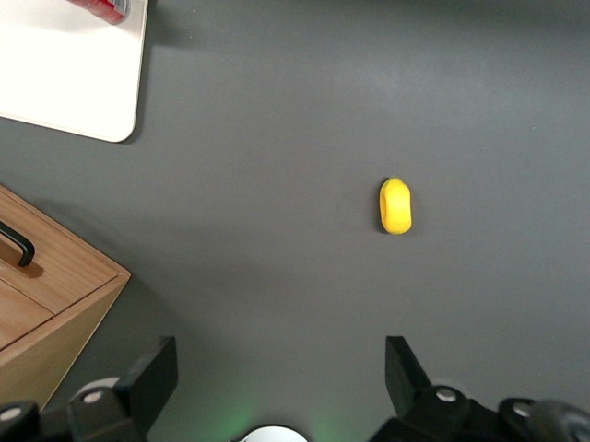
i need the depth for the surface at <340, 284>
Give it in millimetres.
About 591 mm.
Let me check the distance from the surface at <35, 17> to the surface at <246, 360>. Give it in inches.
About 24.7 in.
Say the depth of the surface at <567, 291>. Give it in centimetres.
About 57.9 cm.
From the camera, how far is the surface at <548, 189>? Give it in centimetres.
About 54.3 cm.
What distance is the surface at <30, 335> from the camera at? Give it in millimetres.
About 396 mm.
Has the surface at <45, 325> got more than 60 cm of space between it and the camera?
No.
